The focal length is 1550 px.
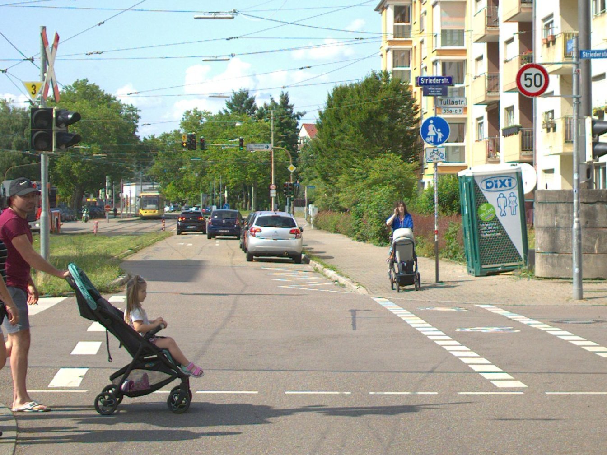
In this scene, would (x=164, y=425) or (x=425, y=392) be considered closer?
(x=164, y=425)

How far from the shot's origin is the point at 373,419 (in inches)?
430

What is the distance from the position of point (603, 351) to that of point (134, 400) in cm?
680

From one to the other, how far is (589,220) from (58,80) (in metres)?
10.3

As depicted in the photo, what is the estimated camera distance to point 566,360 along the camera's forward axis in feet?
50.2

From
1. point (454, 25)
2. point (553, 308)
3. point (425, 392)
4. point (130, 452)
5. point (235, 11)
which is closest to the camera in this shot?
point (130, 452)

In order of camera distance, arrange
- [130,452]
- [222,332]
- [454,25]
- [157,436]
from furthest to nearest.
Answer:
[454,25]
[222,332]
[157,436]
[130,452]

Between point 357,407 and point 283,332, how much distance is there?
7.25 meters

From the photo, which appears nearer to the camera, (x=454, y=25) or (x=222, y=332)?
(x=222, y=332)

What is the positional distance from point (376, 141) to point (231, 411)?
6880 centimetres

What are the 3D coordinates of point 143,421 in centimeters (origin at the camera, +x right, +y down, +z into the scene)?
(-111, 134, 1078)

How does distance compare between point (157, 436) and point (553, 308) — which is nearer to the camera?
point (157, 436)

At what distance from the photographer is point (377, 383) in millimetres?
13244

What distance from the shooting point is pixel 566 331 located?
18.9m

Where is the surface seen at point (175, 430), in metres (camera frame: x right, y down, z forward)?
(-0.85, 1.34, 10.30)

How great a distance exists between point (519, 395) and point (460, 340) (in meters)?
5.34

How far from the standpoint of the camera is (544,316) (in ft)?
71.9

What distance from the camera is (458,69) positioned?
75243mm

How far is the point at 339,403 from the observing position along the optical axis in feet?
38.7

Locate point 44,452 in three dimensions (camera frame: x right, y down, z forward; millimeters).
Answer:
(-1556, 1345, 9354)

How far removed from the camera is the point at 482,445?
9.76 meters

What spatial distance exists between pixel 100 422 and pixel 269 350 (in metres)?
5.79

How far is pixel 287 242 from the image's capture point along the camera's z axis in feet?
154
